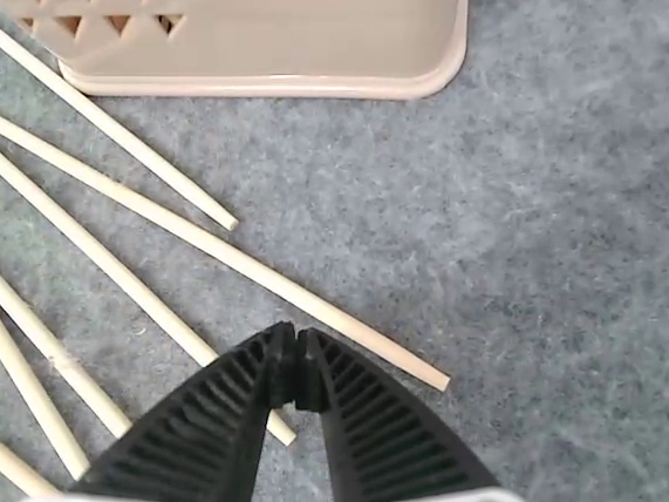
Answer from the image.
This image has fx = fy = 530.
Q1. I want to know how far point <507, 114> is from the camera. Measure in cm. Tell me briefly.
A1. Close to 16.3 cm.

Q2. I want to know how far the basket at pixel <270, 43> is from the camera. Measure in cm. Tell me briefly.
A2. Close to 15.7 cm.

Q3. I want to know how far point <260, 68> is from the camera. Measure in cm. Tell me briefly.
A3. Close to 17.0 cm.

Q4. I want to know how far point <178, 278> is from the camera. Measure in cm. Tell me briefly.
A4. Close to 16.7 cm.

